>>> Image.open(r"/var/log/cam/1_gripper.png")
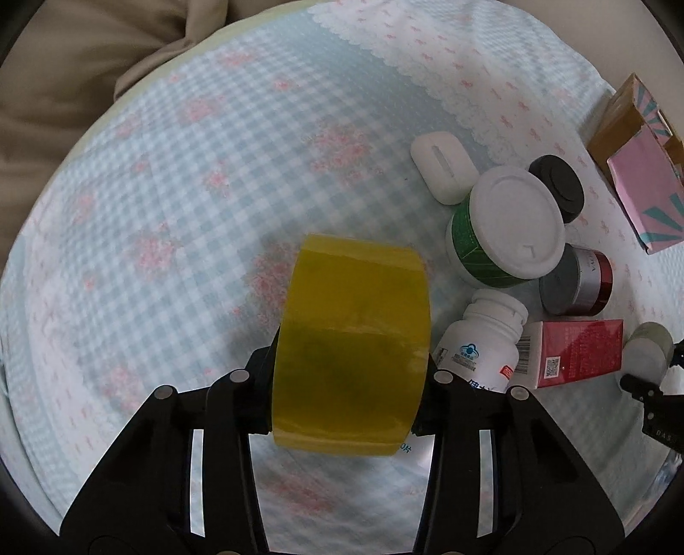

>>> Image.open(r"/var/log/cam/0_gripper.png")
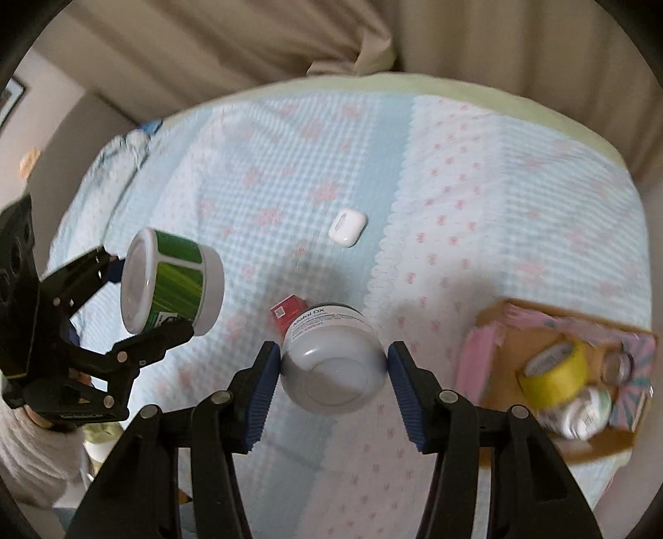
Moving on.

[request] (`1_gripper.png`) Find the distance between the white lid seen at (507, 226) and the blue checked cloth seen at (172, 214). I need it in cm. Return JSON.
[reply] {"result_cm": 23.6}
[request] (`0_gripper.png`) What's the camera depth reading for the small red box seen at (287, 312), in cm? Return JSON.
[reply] {"result_cm": 33.4}
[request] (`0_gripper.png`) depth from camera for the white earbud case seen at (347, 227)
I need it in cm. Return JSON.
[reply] {"result_cm": 36.1}
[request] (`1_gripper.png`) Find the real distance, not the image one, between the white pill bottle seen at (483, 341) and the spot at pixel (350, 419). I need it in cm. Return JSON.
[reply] {"result_cm": 8.5}
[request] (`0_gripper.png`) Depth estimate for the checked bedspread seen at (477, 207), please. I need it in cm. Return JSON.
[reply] {"result_cm": 32.4}
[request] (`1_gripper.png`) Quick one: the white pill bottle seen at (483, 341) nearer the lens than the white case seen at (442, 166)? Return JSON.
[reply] {"result": true}
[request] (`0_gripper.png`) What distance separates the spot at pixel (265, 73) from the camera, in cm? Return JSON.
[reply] {"result_cm": 60.6}
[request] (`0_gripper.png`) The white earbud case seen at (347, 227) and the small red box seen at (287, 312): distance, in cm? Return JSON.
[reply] {"result_cm": 14.7}
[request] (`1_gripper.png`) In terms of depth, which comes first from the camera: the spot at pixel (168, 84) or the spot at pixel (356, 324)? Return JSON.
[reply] {"result": "spot at pixel (356, 324)"}
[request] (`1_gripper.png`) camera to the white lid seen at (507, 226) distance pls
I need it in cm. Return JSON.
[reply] {"result_cm": 12.2}
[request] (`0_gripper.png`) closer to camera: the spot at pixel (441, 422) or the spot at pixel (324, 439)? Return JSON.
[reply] {"result": "spot at pixel (441, 422)"}
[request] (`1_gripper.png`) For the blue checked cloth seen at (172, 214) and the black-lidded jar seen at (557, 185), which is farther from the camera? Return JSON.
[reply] {"result": "blue checked cloth"}
